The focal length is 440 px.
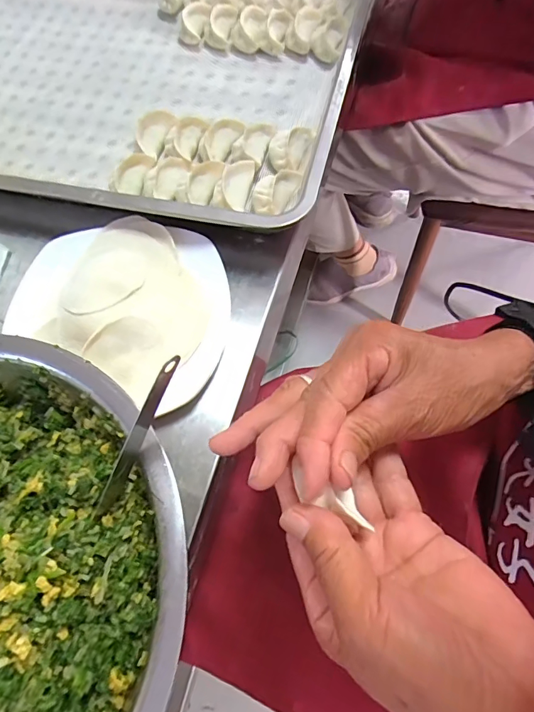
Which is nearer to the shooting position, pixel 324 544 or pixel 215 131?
pixel 324 544

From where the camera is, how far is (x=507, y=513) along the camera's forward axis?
0.912 feet

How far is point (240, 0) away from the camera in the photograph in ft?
1.538

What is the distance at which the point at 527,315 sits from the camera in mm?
251

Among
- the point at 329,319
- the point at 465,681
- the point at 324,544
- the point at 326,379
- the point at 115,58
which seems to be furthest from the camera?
the point at 329,319

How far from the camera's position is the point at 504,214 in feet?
1.951

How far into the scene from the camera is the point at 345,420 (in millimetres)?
214

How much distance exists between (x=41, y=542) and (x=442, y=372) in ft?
0.745

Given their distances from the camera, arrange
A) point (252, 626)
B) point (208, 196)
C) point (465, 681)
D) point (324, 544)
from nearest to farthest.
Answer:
point (465, 681) < point (324, 544) < point (252, 626) < point (208, 196)

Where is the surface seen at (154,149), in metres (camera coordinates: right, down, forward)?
(-0.107, -0.196, 0.415)

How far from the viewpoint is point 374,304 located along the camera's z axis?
1.031m

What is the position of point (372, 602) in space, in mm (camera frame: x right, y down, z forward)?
(42, 99, 176)

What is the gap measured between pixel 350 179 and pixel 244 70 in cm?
22.9

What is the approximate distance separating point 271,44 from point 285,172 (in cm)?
17.7

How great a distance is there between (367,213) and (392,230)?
2.96 inches

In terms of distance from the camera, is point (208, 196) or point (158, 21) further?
point (158, 21)

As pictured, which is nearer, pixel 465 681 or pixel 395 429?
pixel 465 681

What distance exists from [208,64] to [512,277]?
0.913 metres

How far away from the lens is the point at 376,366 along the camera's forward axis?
8.41 inches

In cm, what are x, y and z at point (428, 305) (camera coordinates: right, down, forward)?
(37.9, -11.8, 102.4)

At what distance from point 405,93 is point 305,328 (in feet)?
1.870

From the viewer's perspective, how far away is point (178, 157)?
40.4cm

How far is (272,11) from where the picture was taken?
0.448 meters
